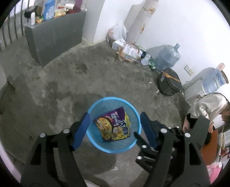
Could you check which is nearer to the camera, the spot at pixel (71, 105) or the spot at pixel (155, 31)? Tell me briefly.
Should be the spot at pixel (71, 105).
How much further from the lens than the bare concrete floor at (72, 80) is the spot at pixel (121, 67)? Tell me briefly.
About 249 mm.
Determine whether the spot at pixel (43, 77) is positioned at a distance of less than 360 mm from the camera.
No.
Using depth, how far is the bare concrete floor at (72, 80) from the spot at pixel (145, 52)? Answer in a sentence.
They're about 976 mm apart.
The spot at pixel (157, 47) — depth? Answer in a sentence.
It's 1061 mm away.
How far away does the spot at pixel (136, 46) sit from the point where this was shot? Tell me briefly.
1041 mm, roughly.
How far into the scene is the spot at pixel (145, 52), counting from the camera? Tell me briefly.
Around 1065 mm.
